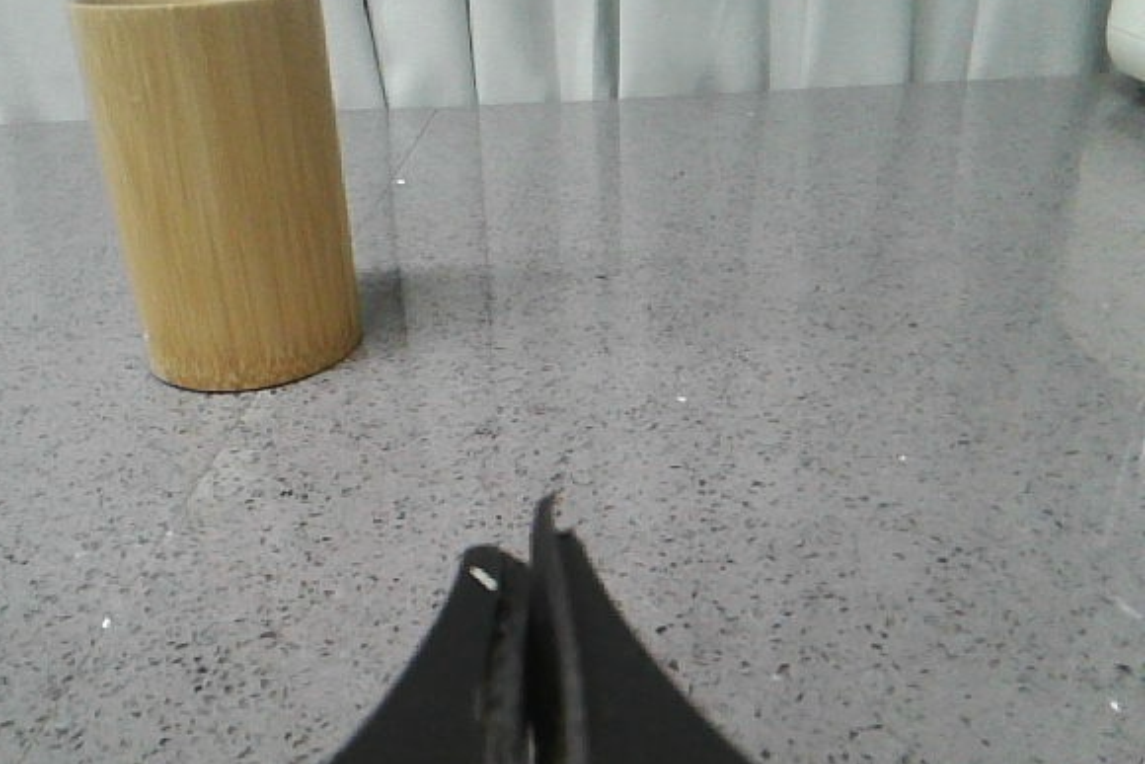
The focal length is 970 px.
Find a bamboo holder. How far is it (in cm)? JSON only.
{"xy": [204, 72], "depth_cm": 29.7}
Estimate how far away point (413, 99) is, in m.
0.755
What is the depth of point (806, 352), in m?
0.346
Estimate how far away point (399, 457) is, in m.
0.299
